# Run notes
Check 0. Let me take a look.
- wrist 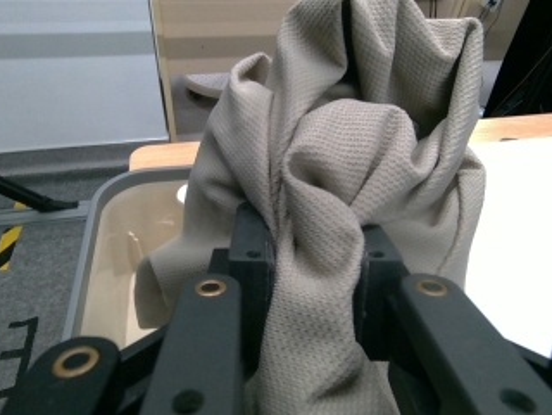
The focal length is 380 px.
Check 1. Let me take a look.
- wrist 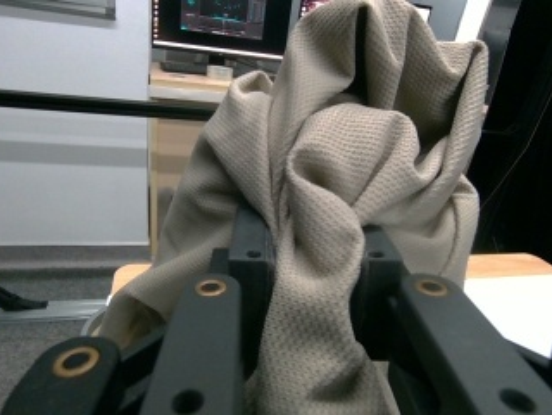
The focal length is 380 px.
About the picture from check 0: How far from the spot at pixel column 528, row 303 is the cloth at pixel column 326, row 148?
Just about 0.321 metres.
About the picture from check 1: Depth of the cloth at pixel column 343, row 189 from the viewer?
0.090 metres, roughly.
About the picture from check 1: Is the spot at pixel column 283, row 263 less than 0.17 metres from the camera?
Yes
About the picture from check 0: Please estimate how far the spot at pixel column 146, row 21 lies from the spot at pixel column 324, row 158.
The distance is about 1.362 metres.
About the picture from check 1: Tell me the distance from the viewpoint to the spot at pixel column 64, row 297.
Roughly 1.291 metres from the viewpoint.
